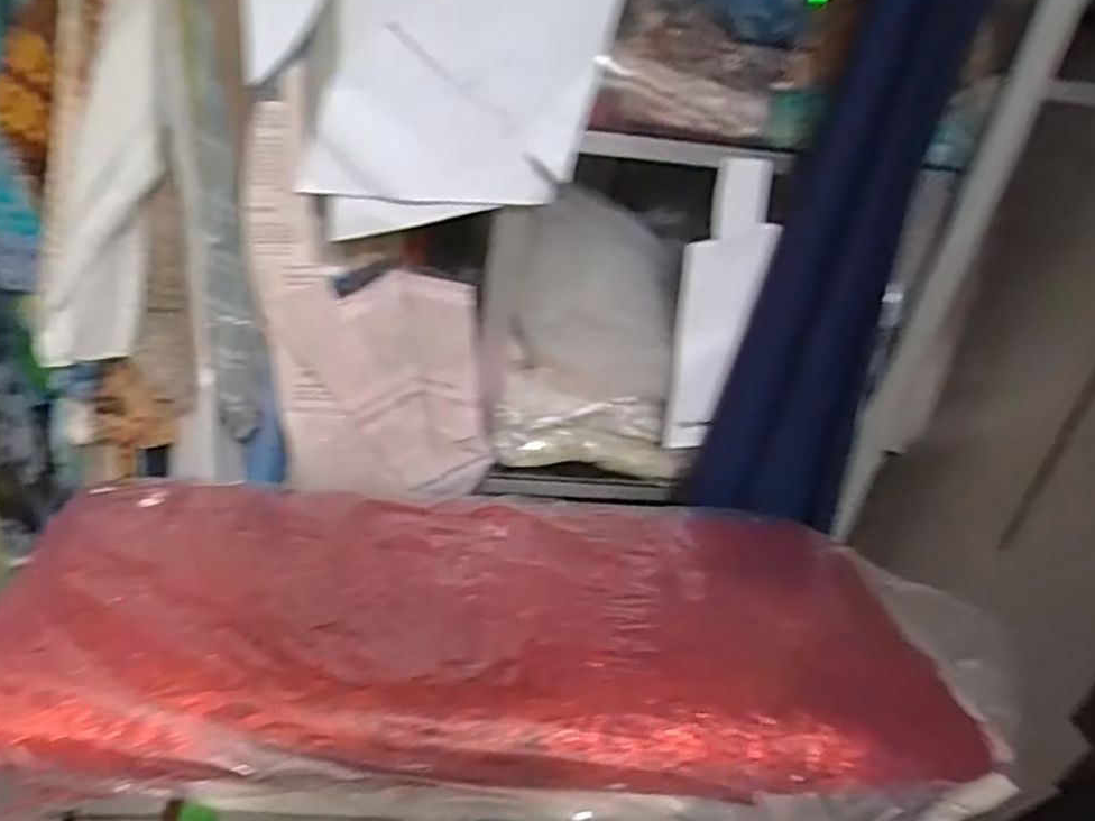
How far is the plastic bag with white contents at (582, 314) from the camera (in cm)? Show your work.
Edges: (575, 183), (586, 464)
Physical span ≈ 33.7 cm
Span in the image = √((586 - 575)² + (464 - 183)²) = 281 px
Focal length ≈ 790 px
Depth = focal length · physical span / span in the image = 790 · 33.7 / 281 = 94.7 cm
